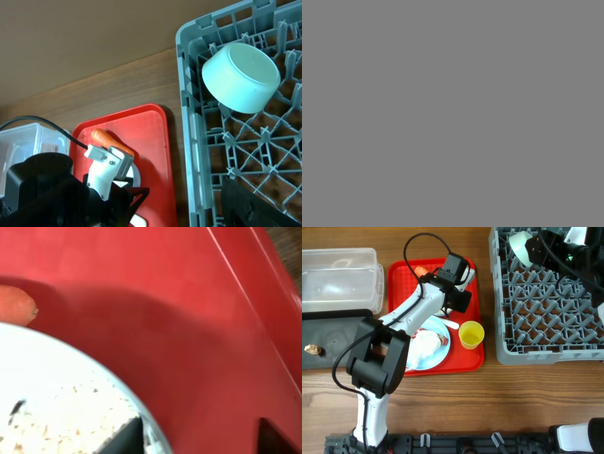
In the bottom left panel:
the rice bowl at (x=20, y=409) z-depth:
12.4 centimeters
the rice bowl at (x=20, y=409) distance from the spot at pixel (x=173, y=237):
9.1 centimeters
the spot at pixel (x=226, y=428) camera range:
13.0 centimeters
d(the spot at pixel (x=55, y=368), the spot at pixel (x=226, y=428)):
7.6 centimeters
3D dist the spot at pixel (x=281, y=288) to the spot at pixel (x=252, y=371):
3.9 centimeters
the spot at pixel (x=247, y=249) camera distance:
11.4 centimeters
the spot at pixel (x=173, y=237) distance from viewpoint:
12.4 centimeters
the spot at pixel (x=143, y=292) depth estimate:
12.7 centimeters
